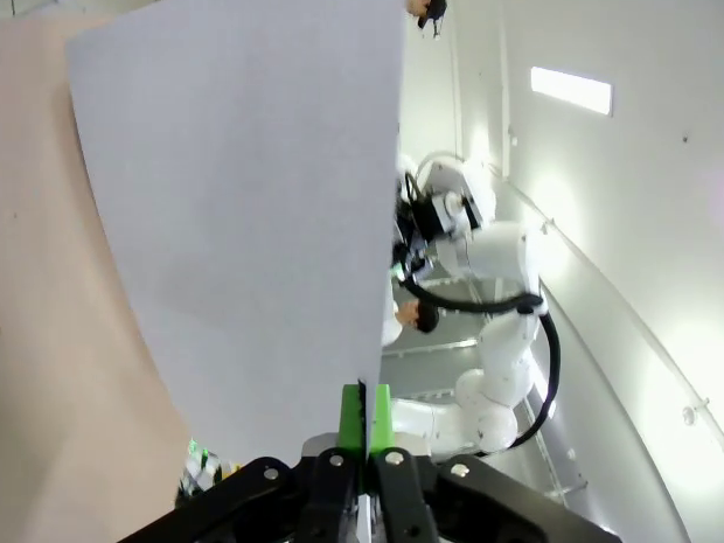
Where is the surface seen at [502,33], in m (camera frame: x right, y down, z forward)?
(1.300, -2.197, 3.321)

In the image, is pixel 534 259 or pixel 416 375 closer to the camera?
pixel 534 259

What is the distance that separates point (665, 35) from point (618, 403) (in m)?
2.356

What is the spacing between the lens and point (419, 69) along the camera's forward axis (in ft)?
15.428

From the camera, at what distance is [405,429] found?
86.0 centimetres

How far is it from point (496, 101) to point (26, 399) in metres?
4.304

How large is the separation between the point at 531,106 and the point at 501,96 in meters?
0.599

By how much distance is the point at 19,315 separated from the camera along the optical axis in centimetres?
26.5

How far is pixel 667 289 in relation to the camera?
1928 millimetres

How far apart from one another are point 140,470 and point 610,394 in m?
3.050

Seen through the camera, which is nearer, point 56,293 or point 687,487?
point 56,293

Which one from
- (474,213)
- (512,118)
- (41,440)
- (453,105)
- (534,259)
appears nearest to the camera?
(41,440)

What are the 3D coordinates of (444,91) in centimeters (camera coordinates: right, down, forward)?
(101.2, -220.6, 480.7)

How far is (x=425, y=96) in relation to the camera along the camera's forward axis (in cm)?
485.5

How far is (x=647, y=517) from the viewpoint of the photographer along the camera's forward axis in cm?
201.4

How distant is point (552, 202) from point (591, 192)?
23.17 inches

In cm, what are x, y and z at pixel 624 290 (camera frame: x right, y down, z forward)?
(168.8, 11.5, 235.9)

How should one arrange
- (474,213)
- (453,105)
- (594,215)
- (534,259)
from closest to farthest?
(474,213) → (534,259) → (594,215) → (453,105)

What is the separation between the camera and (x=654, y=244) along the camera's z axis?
2.009 meters

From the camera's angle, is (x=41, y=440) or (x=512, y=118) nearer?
(x=41, y=440)

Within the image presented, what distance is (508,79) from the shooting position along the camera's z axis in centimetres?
348.3

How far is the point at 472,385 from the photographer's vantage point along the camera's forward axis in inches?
35.88

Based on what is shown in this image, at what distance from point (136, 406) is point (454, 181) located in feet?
1.667
